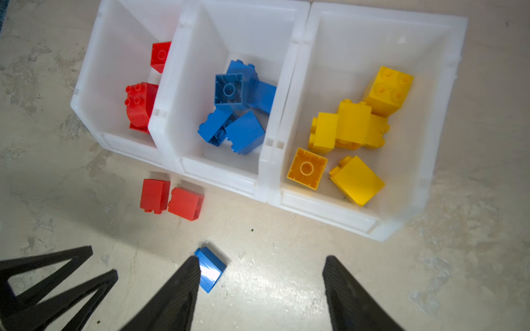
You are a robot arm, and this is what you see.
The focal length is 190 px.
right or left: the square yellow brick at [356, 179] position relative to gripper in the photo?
right
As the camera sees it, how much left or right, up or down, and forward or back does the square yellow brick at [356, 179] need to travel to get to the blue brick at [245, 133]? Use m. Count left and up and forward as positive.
+0.114, +0.048, +0.027
